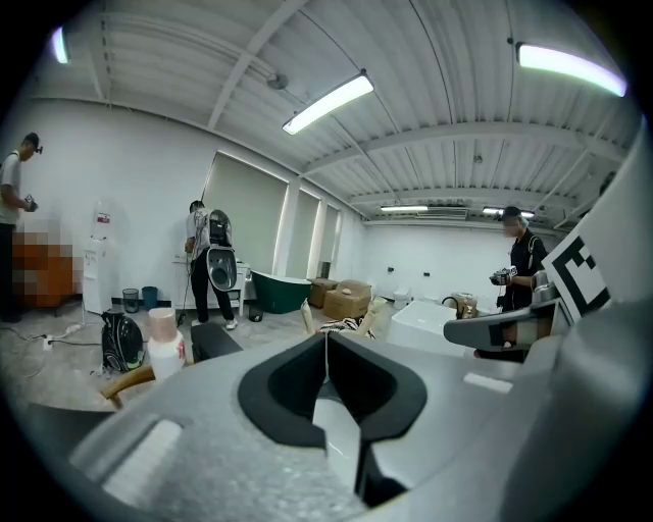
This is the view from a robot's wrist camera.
Query: Tell me how far into the scene the surface at (400,275) sits, measured from the camera. Measure in feet. Round it. Answer in JSON.
Result: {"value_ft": 14}
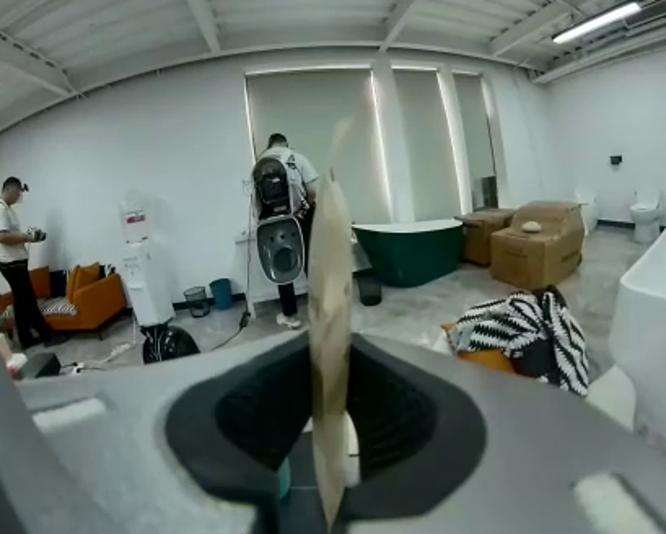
Query: Tell me how far into the scene the surface at (505,179) sits, measured from the camera. Measure in feet. Round it. Answer in JSON.
Result: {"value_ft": 10}
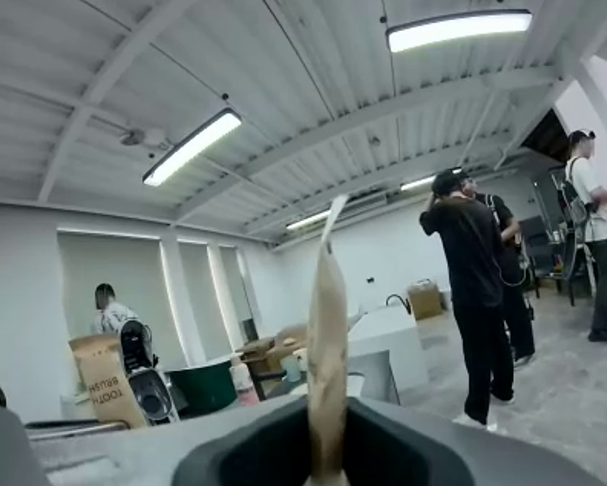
Query: Tell me how far into the scene the surface at (213,209) sits, measured from the camera. Measure in feet. Round it. Answer in JSON.
Result: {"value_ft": 13}
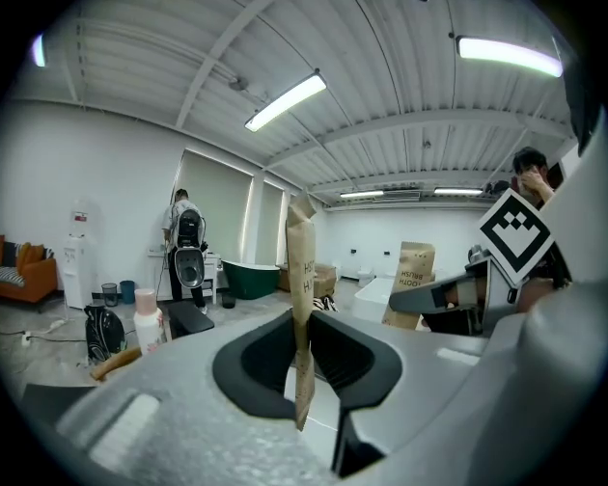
Query: Tell me how far into the scene the surface at (205,142) sits, measured from the camera. Measure in feet. Round it. Answer in JSON.
Result: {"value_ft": 7}
